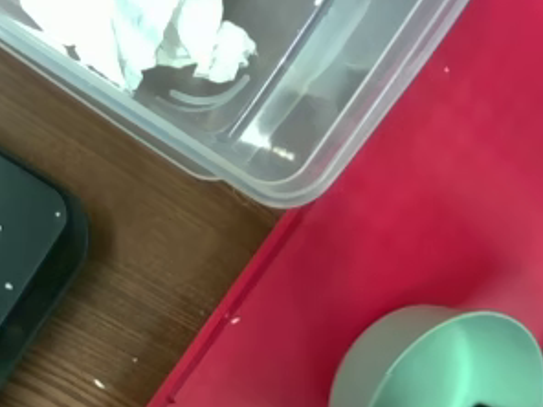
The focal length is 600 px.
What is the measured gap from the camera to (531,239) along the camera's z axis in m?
0.356

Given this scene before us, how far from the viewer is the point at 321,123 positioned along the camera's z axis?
0.209 meters

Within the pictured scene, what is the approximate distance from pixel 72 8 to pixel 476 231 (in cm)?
24.4

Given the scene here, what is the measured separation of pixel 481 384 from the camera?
0.346m

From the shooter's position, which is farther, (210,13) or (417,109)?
(417,109)

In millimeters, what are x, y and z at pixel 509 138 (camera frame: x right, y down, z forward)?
(129, -35, 338)

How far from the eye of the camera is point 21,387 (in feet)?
0.938

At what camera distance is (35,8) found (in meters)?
0.228

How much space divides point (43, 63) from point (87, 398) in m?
0.196

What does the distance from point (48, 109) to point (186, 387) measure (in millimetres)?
158

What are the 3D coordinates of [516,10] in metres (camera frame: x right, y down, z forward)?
(0.126, -0.100, 0.324)

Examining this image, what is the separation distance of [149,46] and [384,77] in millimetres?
86

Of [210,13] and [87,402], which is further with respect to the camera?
[87,402]

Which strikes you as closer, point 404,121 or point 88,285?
point 88,285

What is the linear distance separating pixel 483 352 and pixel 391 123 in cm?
14.0

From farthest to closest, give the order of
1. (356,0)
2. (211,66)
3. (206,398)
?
(206,398) → (356,0) → (211,66)

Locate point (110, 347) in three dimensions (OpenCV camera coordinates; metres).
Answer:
(-0.082, 0.074, 0.296)

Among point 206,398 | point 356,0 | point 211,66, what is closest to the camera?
point 211,66

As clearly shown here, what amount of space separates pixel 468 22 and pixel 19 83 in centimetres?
22.3

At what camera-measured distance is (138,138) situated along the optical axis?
0.274 metres

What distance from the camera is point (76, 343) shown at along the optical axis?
0.952 ft

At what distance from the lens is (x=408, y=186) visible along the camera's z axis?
0.326 m

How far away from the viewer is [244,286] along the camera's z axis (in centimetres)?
30.8
